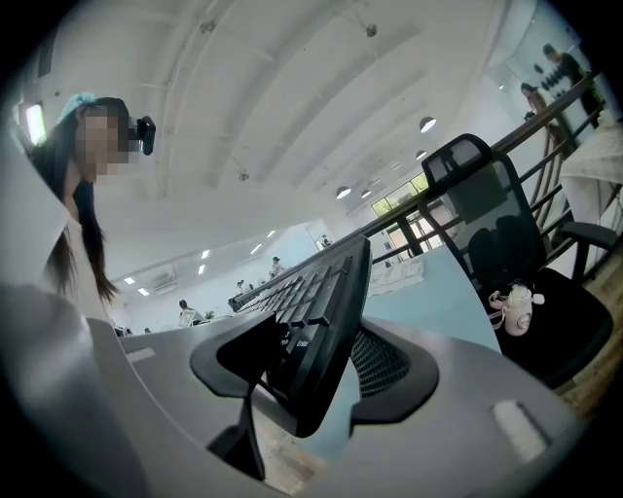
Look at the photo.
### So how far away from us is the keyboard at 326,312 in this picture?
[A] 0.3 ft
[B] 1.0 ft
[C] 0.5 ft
A

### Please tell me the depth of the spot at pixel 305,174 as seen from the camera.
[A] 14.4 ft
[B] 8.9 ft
A

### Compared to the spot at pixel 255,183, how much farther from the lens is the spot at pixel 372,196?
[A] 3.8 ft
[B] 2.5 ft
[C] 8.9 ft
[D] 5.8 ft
C

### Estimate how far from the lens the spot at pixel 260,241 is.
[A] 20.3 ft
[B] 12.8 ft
A

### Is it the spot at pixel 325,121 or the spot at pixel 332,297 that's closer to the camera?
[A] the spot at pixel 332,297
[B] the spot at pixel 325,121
A

